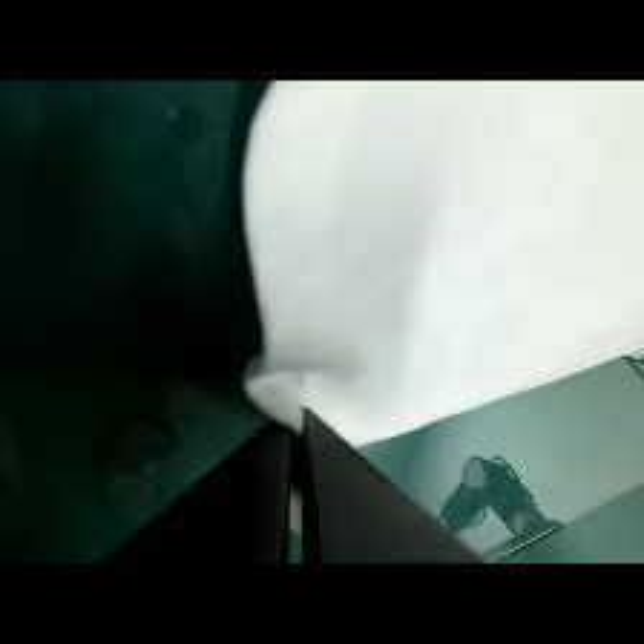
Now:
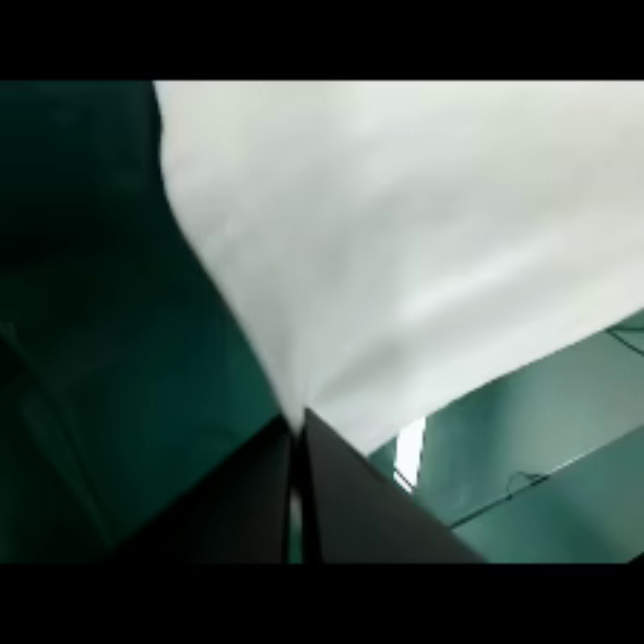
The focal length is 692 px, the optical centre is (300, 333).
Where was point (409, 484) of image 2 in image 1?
hidden
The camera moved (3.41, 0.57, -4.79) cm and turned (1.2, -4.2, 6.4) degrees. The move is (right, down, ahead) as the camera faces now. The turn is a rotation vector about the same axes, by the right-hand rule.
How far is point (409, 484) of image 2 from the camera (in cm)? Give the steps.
Match in image 1: hidden, so can't triangulate
Depth by eye ≈ 35.1 cm
